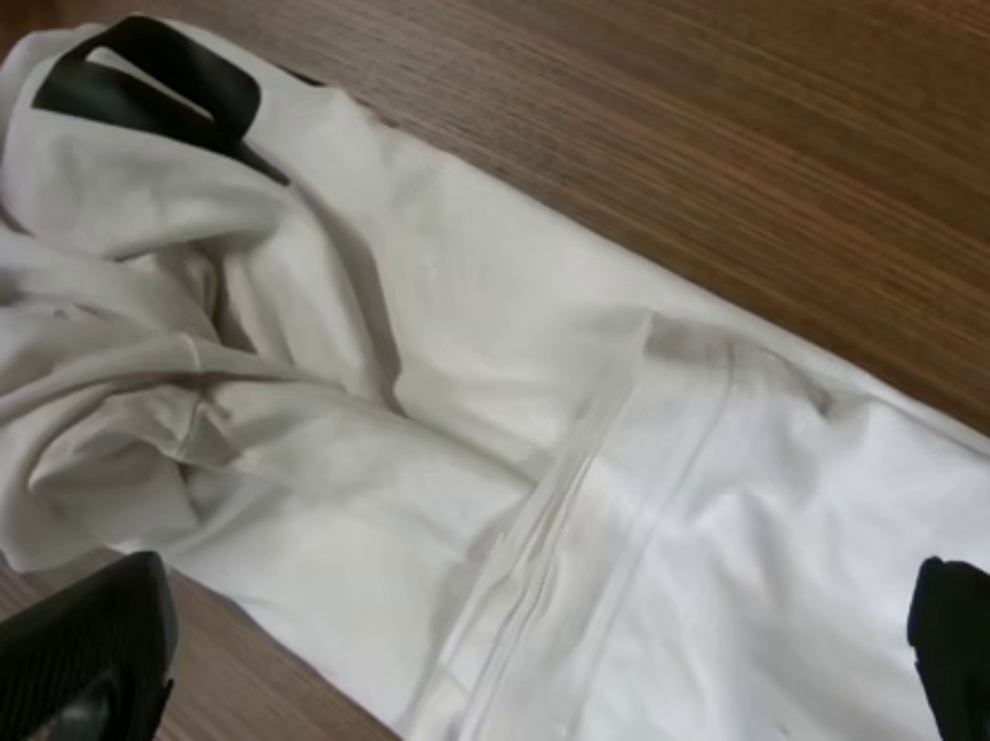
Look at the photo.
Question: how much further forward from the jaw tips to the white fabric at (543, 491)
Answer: 12.3cm.

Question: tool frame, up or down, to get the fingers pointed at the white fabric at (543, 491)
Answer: Down.

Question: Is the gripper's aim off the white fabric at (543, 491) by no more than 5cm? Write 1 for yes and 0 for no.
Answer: 0

